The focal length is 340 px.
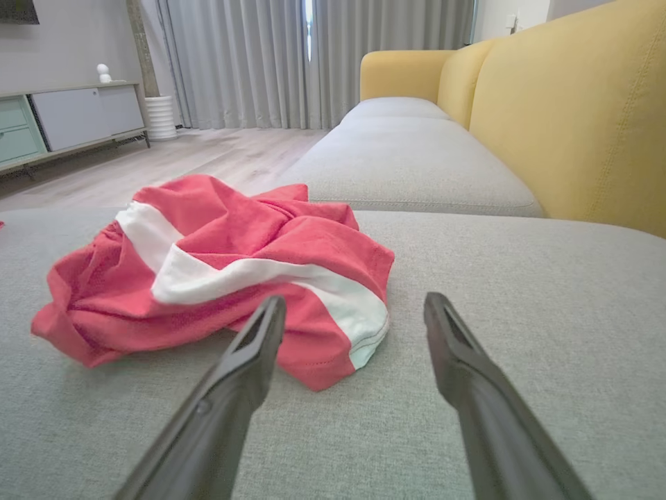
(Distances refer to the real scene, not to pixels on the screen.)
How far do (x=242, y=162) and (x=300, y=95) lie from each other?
1.548 m

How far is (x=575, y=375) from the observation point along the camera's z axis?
0.203 m

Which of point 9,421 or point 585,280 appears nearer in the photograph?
point 9,421

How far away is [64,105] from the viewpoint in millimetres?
2165

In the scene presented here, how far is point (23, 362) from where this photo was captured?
232mm

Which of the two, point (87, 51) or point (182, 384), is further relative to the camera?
point (87, 51)

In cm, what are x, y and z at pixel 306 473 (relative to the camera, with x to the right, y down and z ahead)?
(-1.3, 11.2, 16.3)

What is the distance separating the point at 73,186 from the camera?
2.032 m

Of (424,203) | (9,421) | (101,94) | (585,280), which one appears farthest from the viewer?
(101,94)

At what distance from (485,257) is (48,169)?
2.946 metres

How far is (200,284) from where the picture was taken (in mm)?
204

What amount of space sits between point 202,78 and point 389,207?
374.5cm

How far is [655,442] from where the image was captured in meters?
0.163

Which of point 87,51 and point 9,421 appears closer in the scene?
point 9,421

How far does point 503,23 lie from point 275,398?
8.825 ft

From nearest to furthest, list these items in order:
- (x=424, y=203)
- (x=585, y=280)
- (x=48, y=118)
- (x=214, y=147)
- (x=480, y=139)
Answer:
(x=585, y=280) → (x=424, y=203) → (x=480, y=139) → (x=48, y=118) → (x=214, y=147)

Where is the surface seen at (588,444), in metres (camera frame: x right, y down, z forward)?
(0.137, 0.104, 0.165)

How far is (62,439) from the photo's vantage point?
184mm

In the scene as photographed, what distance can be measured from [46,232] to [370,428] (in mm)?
470

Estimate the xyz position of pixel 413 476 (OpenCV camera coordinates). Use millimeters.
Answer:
(40, 112, 159)

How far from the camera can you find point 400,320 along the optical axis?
25.0 cm

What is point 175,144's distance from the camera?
3.055 metres

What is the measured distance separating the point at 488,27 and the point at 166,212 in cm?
302.2
